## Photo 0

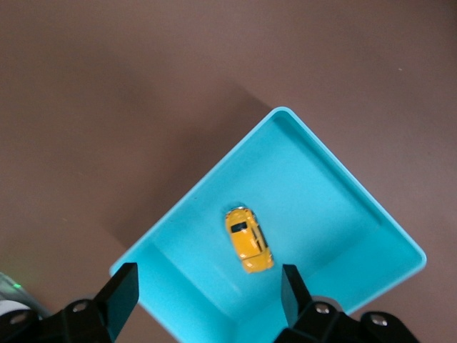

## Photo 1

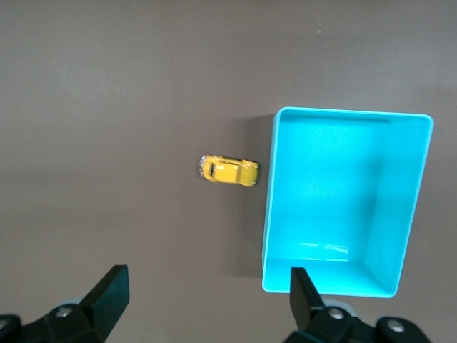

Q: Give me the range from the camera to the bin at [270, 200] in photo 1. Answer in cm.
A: approximately 47.4 centimeters
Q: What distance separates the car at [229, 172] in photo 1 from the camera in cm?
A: approximately 51.1 centimeters
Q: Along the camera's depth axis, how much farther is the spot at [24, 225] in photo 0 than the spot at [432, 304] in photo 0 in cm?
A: approximately 8.8 centimeters
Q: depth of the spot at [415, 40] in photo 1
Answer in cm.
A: approximately 48.9 centimeters
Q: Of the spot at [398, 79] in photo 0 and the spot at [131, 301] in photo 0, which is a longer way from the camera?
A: the spot at [398, 79] in photo 0
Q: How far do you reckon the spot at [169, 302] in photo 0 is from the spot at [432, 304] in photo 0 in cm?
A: approximately 39.7 centimeters
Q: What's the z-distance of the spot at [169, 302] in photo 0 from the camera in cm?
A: approximately 40.6 centimeters
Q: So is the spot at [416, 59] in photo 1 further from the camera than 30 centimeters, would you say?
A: yes
